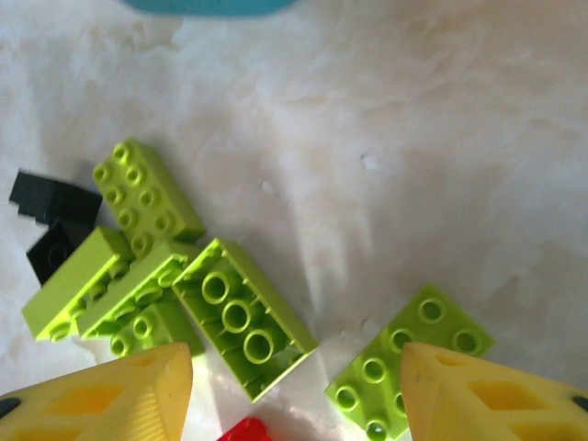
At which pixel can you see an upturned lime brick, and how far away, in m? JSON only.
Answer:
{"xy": [243, 317], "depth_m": 0.158}

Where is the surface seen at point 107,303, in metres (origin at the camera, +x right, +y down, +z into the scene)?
(-0.086, 0.036, 0.165)

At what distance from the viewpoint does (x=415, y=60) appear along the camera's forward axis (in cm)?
16.4

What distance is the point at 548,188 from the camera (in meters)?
0.14

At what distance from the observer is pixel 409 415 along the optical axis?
88 millimetres

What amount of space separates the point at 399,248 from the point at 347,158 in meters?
0.05

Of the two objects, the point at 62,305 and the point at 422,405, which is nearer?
the point at 422,405

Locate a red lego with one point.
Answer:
(248, 430)

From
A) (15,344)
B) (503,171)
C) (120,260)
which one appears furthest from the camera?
(15,344)

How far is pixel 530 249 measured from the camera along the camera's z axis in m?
0.14

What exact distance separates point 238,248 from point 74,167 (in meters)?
0.14

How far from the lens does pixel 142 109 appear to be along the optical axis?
0.706ft

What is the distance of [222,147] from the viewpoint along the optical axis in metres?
0.19

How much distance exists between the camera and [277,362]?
15.1 centimetres

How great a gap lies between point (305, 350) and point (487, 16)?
16.3 centimetres

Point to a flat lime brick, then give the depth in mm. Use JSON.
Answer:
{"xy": [391, 355], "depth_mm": 141}

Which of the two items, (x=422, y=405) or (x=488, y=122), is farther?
(x=488, y=122)

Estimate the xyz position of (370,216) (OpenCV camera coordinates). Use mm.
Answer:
(34, -4, 162)

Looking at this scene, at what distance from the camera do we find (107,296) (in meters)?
0.17

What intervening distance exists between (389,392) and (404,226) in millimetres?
68
